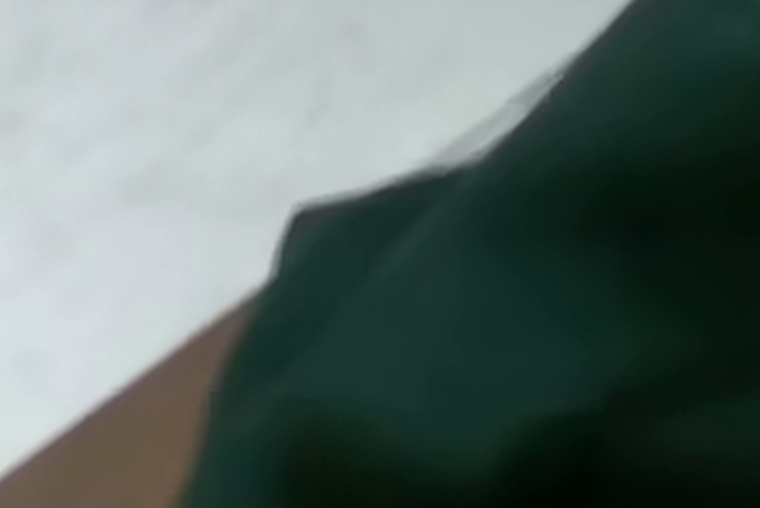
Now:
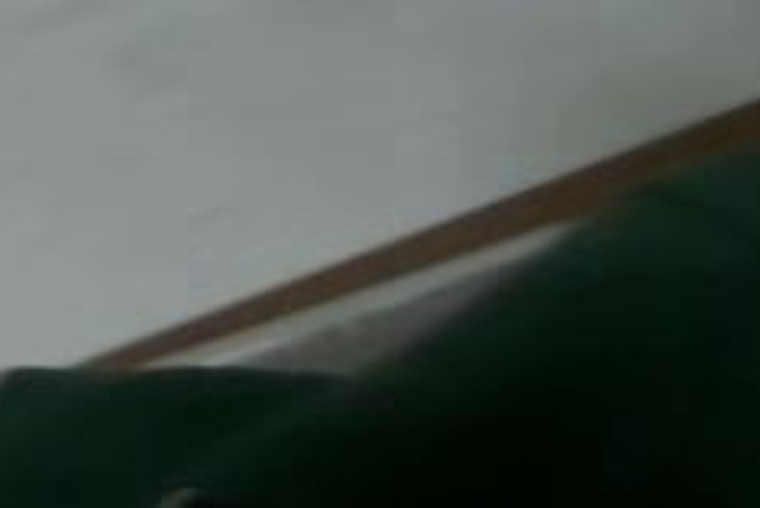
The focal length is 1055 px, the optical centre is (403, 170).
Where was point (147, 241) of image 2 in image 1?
[394, 90]
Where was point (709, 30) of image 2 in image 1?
out of view
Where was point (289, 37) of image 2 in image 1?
out of view
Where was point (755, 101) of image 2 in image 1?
out of view
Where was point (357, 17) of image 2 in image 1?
out of view
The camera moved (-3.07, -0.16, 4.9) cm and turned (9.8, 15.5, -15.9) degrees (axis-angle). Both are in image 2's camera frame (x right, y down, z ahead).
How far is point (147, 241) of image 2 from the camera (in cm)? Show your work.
Match in image 1: (394, 90)
Lens distortion: small
With the camera's turn undone = (394, 90) rotated by (-9.8, -15.5, 15.9) degrees = (102, 230)
Disparity in x = 102 - 147 = -45 px
Pixels from centre = 102 - 403 = -301 px
Depth = (focal length * move right - pixels from centre * move ahead) / disparity = (1055 * (-3.07) - (-301) * 4.9) / (-45) = (-3238.85 - (-1474.9)) / (-45) = -1763.95 / (-45) = 39.2 cm
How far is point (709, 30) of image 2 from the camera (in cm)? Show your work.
Match in image 1: out of view, so can't triangulate
Depth: about 44.6 cm
